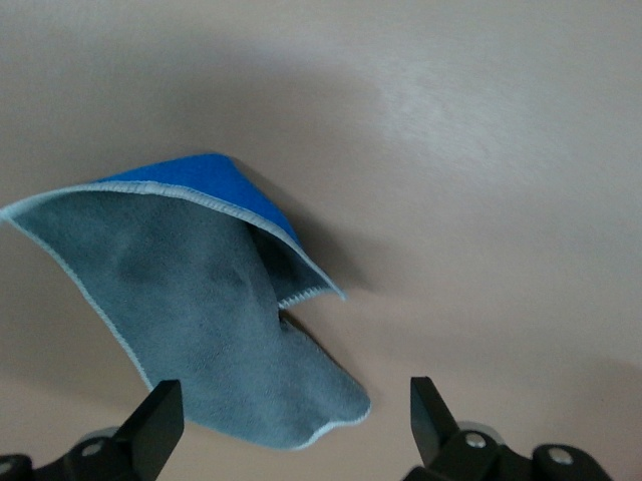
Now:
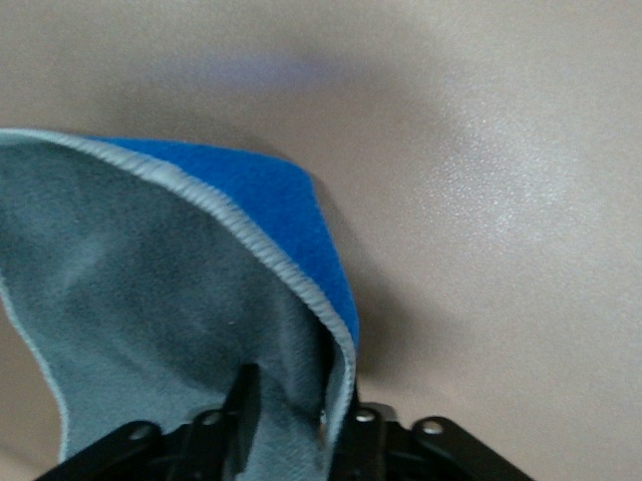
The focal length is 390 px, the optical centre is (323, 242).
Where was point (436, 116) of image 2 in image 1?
[325, 84]
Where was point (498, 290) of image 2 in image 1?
[398, 174]
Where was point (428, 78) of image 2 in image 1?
[313, 65]
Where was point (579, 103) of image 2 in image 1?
[399, 52]
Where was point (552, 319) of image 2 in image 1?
[436, 181]
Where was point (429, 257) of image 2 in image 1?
[351, 167]
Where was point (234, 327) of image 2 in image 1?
[252, 245]
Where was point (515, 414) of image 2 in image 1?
[440, 250]
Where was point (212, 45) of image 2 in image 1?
[189, 85]
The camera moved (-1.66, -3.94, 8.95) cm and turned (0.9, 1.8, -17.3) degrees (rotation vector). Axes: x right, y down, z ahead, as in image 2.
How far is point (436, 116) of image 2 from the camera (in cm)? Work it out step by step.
Same point in image 1: (325, 84)
Lens distortion: small
Without the rotation = (325, 84) rotated by (-0.9, -1.8, 17.3) degrees = (359, 97)
Parallax in x = 359 - 436 = -77 px
Pixels from centre = 359 - 323 = 36 px
Depth = (focal length · move right - pixels from centre · move ahead) / parallax = (390 · (-1.66) - 36 · 8.95) / (-77) = (-647.4 - 322.2) / (-77) = -969.6 / (-77) = 12.6 cm
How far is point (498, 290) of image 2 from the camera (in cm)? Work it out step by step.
Same point in image 1: (398, 174)
Lens distortion: small
Without the rotation = (398, 174) rotated by (-0.9, -1.8, 17.3) degrees = (401, 204)
Parallax in x = 401 - 498 = -97 px
Pixels from centre = 401 - 323 = 78 px
Depth = (focal length · move right - pixels from centre · move ahead) / parallax = (390 · (-1.66) - 78 · 8.95) / (-97) = (-647.4 - 698.1) / (-97) = -1345.5 / (-97) = 13.9 cm
